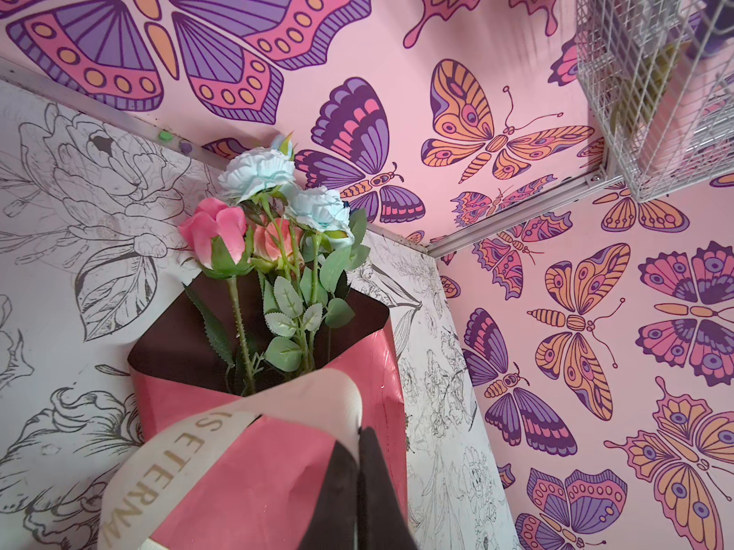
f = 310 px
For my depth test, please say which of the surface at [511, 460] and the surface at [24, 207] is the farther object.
the surface at [511, 460]
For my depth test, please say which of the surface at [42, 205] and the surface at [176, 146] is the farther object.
the surface at [176, 146]
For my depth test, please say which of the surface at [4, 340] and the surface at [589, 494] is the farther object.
the surface at [589, 494]
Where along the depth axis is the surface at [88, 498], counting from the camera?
16.6 centimeters
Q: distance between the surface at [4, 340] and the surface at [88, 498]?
9.2 centimeters
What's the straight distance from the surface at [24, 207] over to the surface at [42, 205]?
0.9 centimeters
